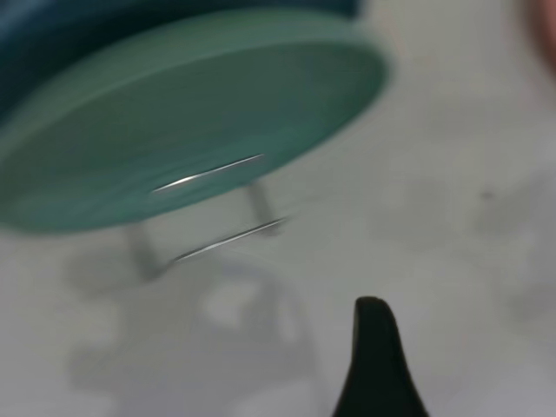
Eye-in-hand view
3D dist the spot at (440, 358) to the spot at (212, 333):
0.169 m
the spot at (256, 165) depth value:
0.358 m
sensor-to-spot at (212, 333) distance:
0.363 m
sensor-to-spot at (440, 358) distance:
0.397 m
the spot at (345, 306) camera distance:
0.386 m
